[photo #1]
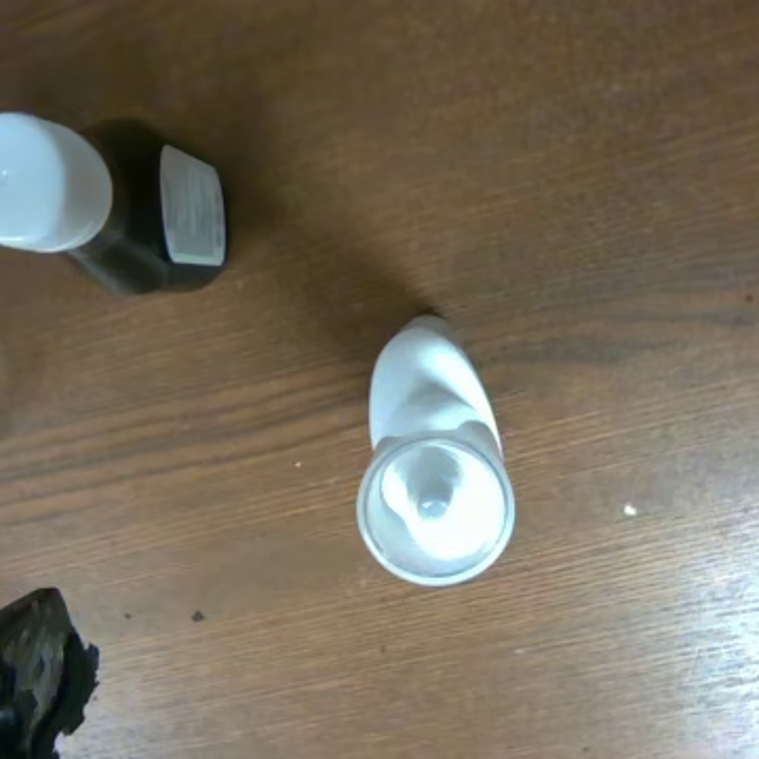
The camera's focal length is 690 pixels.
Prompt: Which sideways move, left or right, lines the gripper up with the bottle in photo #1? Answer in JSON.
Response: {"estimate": "left"}

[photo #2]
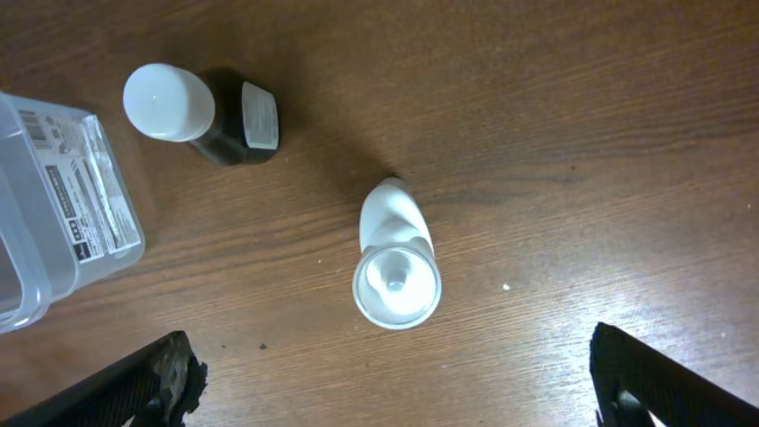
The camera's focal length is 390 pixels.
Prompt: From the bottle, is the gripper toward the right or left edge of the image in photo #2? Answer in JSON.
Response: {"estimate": "right"}

